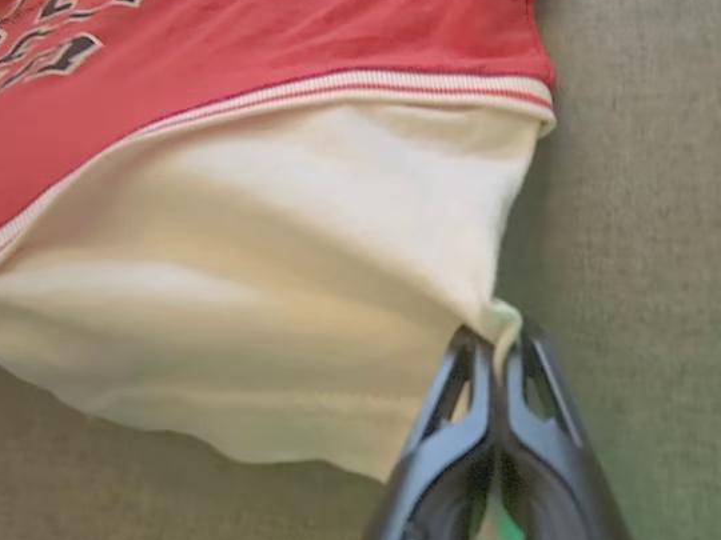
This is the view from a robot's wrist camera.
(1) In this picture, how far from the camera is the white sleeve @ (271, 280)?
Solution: Close to 14.2 centimeters.
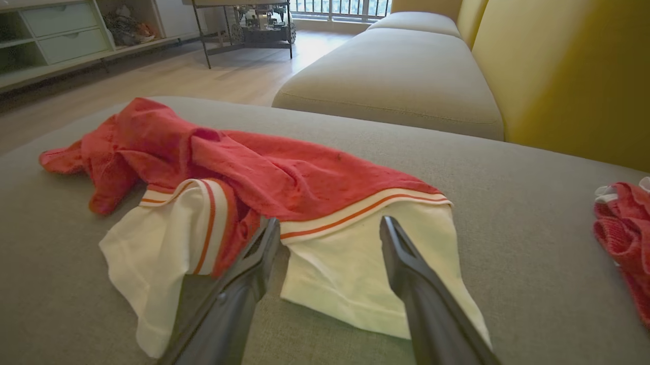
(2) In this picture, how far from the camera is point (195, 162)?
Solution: Close to 22.5 centimeters.
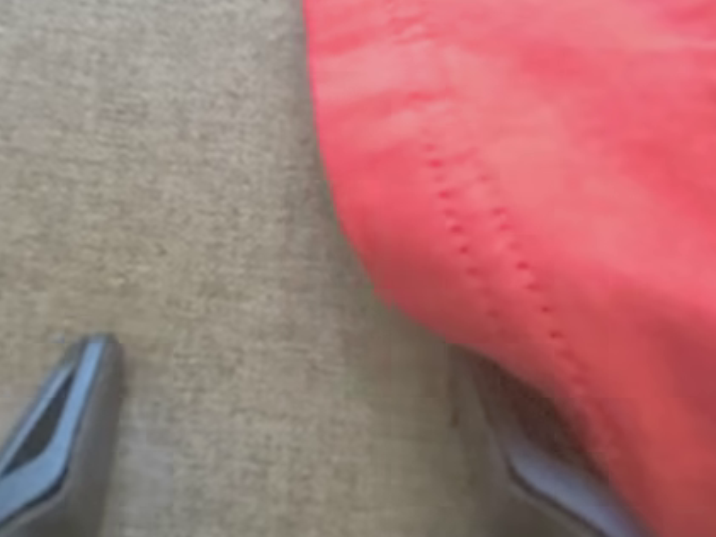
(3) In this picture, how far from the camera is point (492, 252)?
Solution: Close to 8.9 centimeters.
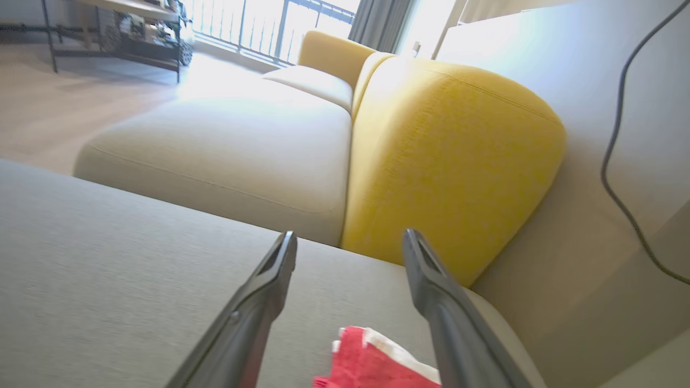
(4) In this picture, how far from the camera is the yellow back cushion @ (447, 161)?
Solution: Close to 44.7 centimeters.
